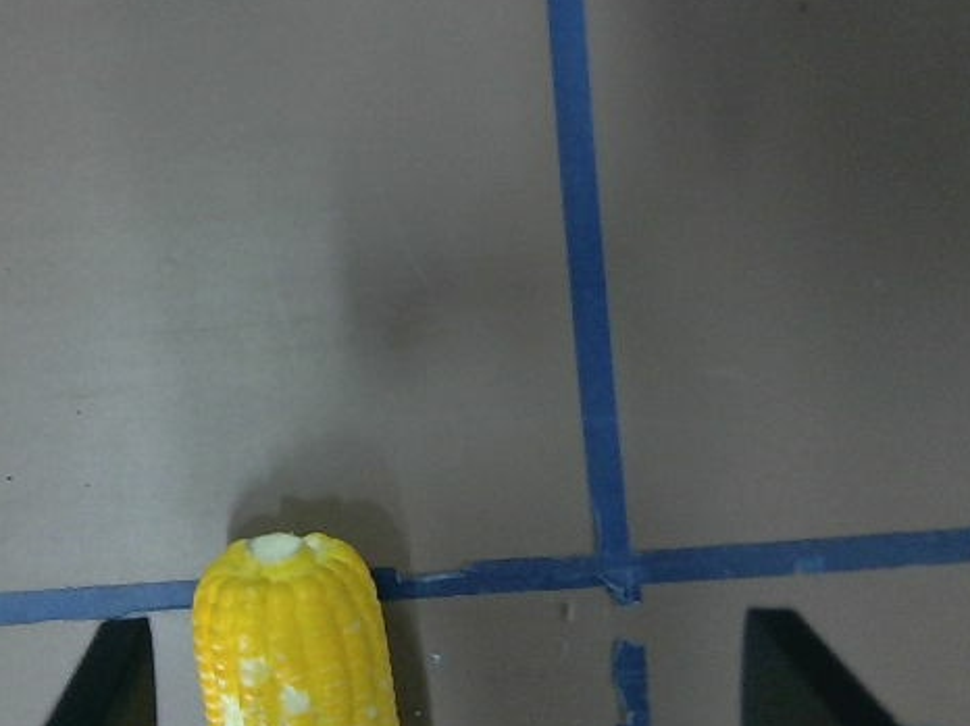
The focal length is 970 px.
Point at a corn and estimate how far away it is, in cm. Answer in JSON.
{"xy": [288, 620], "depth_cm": 23.5}
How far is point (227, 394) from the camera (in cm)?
27.7
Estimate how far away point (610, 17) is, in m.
0.26
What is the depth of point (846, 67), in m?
0.26
